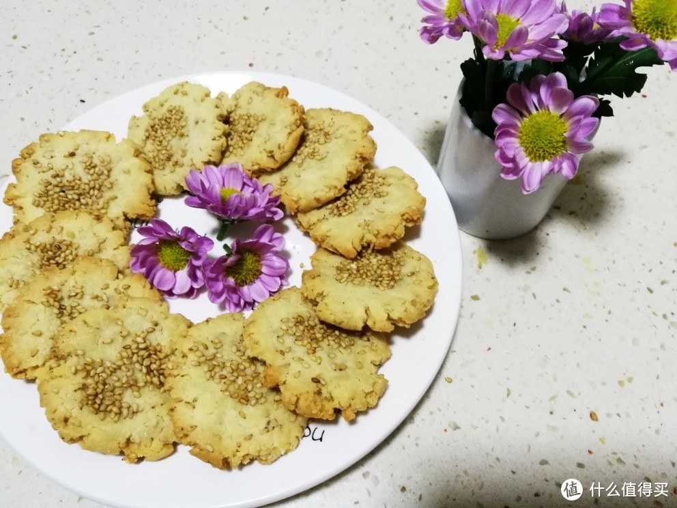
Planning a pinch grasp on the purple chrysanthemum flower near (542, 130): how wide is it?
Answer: A grasp on the purple chrysanthemum flower near (542, 130) requires a jaw opening of about 1.7 inches.
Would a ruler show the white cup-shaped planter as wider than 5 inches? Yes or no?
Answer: no
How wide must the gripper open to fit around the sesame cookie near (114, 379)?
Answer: To grasp the sesame cookie near (114, 379), the gripper must open about 2.5 inches.
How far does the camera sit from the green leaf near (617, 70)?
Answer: Relative to the camera, the green leaf near (617, 70) sits at a depth of 11.5 inches.
